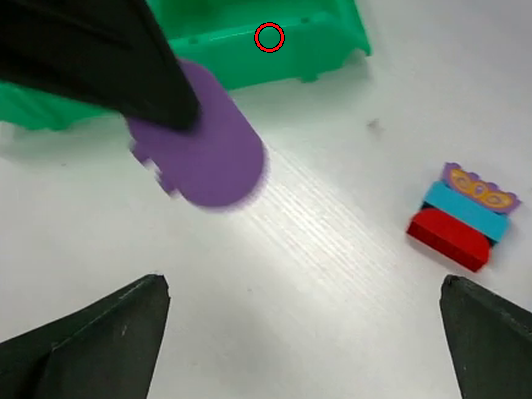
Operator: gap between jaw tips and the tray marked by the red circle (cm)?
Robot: 28.4 centimetres
